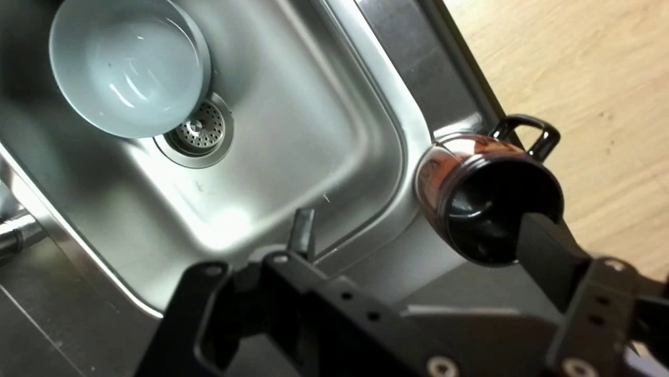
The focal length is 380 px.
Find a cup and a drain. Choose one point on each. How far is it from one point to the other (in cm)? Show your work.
Cup: at (486, 182), depth ≈ 36.2 cm
Drain: at (196, 144), depth ≈ 52.1 cm
Offset in the image plane ≈ 33.7 cm
Depth offset = 52.1 - 36.2 = 15.9 cm
Straight-line distance = √(offset in the image plane² + depth offset²) = √(33.7² + 15.9²) = 37.3 cm
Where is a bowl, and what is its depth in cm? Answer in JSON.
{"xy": [128, 51], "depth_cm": 49.1}
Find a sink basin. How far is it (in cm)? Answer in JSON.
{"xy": [145, 212], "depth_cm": 52.6}
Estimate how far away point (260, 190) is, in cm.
53.0
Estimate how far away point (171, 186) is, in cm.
53.7
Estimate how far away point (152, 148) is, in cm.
52.4
